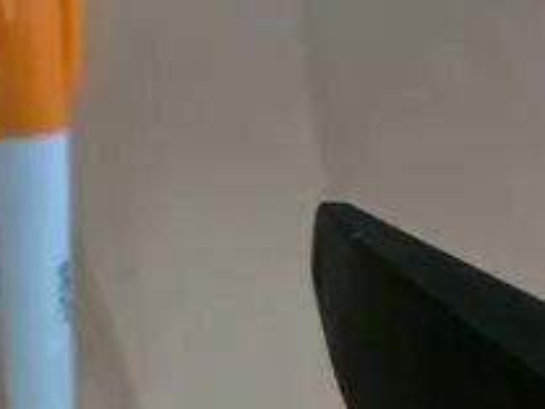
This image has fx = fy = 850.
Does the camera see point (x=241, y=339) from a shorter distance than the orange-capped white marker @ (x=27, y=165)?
No
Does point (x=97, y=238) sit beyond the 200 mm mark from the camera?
No
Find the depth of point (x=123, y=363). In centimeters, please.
13.5 cm
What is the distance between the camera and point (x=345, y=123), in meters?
0.132 m
